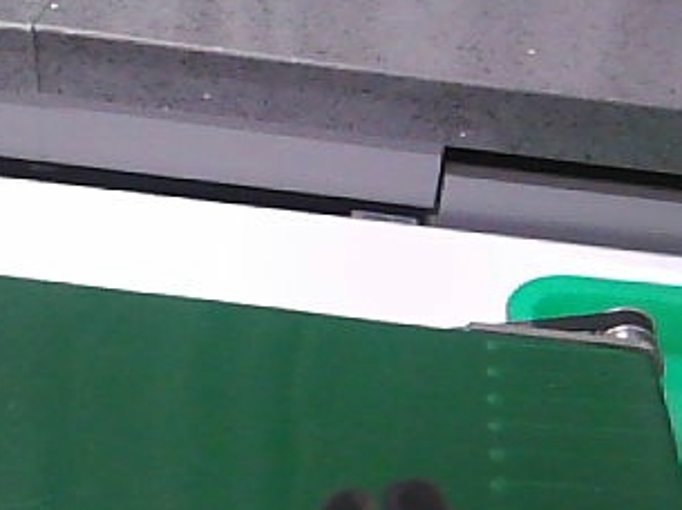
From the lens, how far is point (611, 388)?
1.361 ft

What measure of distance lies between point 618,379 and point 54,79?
335mm

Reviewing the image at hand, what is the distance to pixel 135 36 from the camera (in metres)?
0.571

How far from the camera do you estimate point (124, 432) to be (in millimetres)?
375

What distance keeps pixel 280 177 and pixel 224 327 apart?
0.204m

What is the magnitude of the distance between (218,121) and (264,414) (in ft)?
0.808

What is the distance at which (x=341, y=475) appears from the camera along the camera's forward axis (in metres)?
0.369

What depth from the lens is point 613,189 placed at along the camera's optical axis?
607mm

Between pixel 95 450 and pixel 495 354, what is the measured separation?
155 millimetres

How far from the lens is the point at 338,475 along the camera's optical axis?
369mm

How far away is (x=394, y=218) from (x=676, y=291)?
16.5 cm

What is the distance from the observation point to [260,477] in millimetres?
365

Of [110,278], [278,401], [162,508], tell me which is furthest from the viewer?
[110,278]

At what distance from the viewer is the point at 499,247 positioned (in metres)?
0.609

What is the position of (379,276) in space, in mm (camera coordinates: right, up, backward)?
(20, -11, -578)

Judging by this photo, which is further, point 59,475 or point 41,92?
point 41,92

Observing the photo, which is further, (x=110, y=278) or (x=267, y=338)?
(x=110, y=278)

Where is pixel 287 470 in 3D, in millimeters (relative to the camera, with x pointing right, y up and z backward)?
(-18, -72, -368)

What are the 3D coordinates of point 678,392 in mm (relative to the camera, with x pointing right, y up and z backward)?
(161, -66, -522)

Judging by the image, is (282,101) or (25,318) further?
(282,101)

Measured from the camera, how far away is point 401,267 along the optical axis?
0.586 meters

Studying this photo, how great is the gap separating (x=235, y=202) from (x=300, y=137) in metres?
0.060

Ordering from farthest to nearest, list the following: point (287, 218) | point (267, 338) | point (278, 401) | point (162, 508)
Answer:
point (287, 218), point (267, 338), point (278, 401), point (162, 508)
